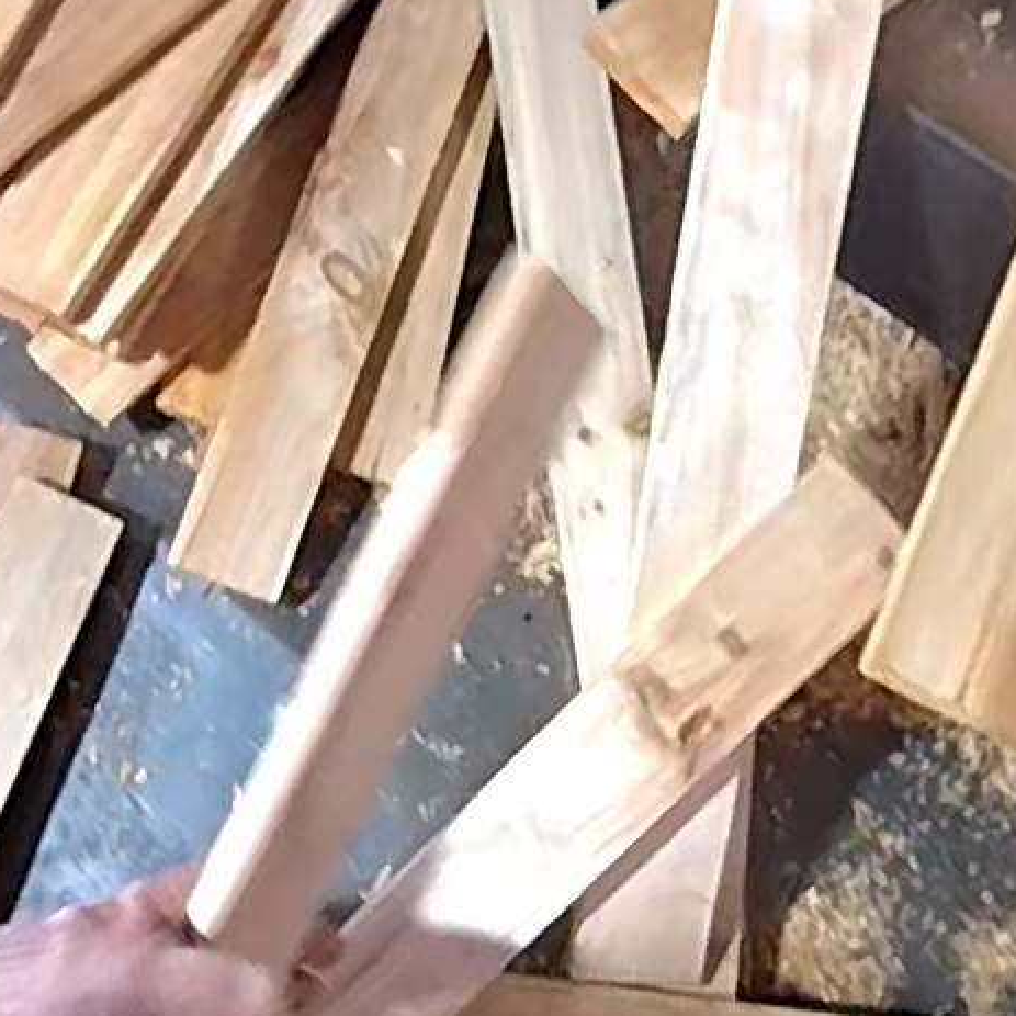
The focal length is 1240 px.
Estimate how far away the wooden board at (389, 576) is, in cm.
51.2
